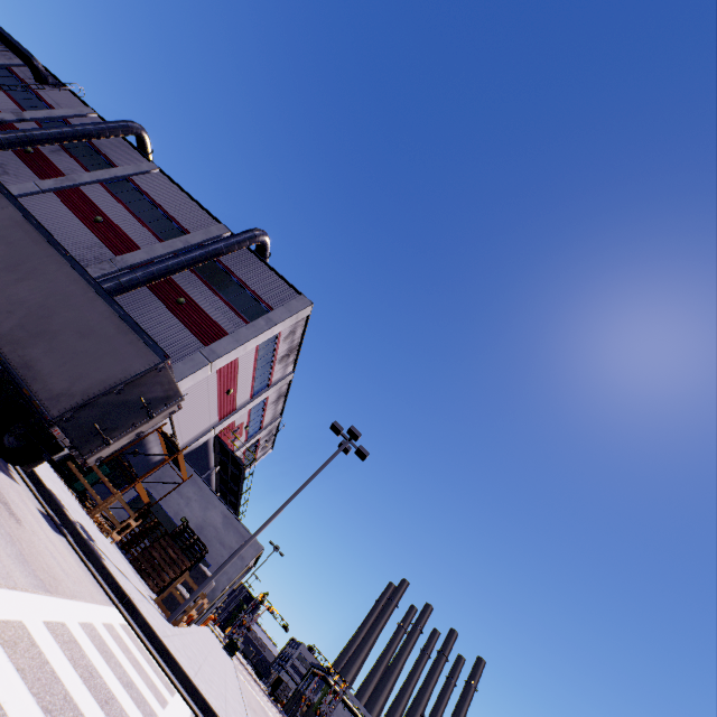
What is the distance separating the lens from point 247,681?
125 ft

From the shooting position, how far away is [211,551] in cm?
2062

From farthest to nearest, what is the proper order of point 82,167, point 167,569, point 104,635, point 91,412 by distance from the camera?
point 82,167 > point 167,569 > point 91,412 > point 104,635

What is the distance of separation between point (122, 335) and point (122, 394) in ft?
5.58

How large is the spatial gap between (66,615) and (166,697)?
3.22 meters

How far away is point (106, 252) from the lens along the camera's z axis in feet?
68.1

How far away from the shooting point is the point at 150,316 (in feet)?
62.9

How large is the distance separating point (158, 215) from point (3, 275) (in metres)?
16.6

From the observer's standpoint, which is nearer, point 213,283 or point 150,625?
point 150,625

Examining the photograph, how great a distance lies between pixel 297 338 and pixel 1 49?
3504 centimetres

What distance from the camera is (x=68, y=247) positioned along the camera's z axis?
20.2 meters

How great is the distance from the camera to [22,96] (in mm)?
27031

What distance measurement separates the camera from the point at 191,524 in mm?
21094

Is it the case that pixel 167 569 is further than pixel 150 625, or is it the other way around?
pixel 167 569

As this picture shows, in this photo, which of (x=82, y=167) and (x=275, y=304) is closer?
(x=275, y=304)

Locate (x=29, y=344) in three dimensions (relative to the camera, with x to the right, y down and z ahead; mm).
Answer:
(-7918, -337, 8633)

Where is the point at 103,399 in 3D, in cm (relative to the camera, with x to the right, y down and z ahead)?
(-601, 96, 845)

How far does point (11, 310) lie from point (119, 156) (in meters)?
23.4

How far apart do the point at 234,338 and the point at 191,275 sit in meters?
5.53

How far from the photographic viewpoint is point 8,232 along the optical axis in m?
10.5

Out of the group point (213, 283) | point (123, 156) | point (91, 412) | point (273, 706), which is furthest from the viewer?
point (273, 706)

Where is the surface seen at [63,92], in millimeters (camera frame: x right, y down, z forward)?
(-23597, -21268, 28656)

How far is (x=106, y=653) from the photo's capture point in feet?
18.7
